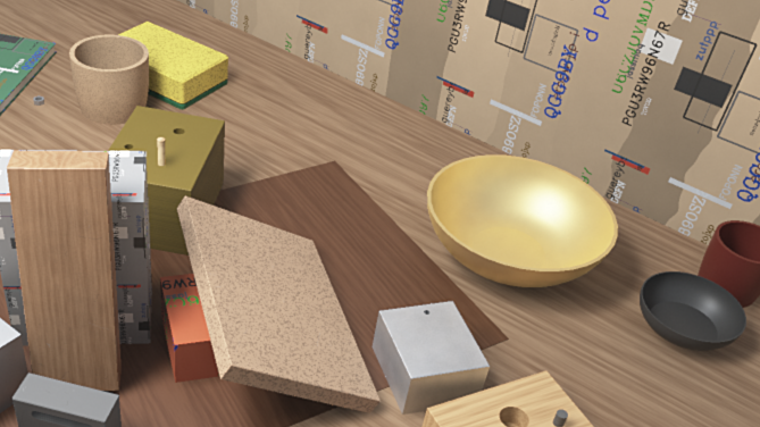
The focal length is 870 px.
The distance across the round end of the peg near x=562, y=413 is 0.8 centimetres.
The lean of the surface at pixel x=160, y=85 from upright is 1°.
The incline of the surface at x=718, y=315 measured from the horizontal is 46°.
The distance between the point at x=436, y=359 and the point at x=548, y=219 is 23.9 centimetres.
